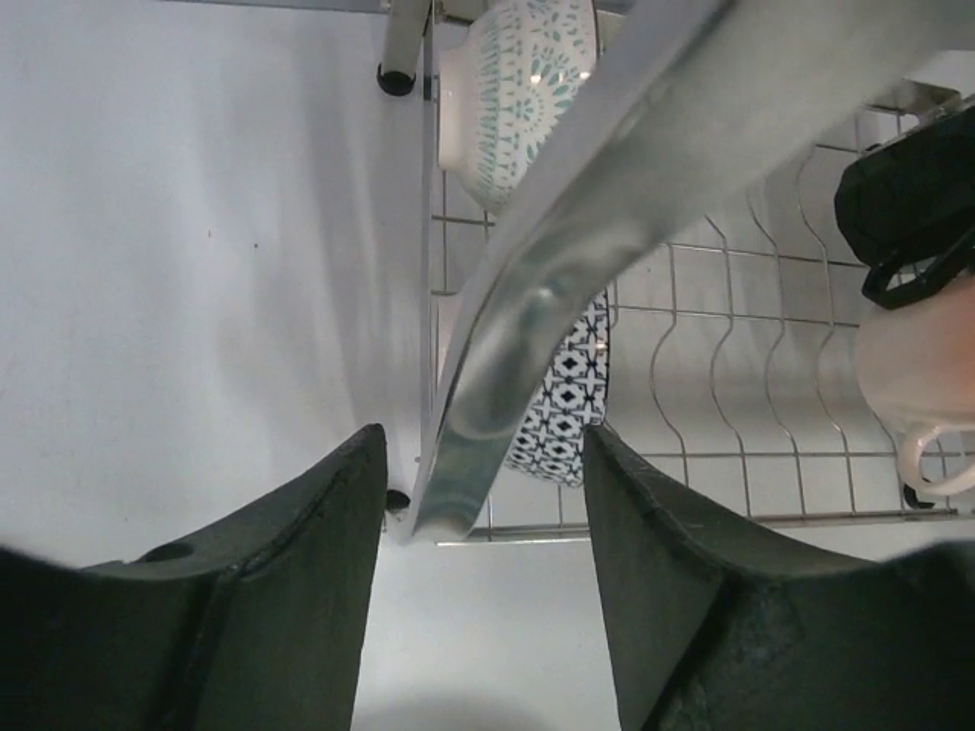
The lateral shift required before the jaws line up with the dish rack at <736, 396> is 170mm right.
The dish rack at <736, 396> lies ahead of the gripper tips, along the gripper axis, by 160mm.
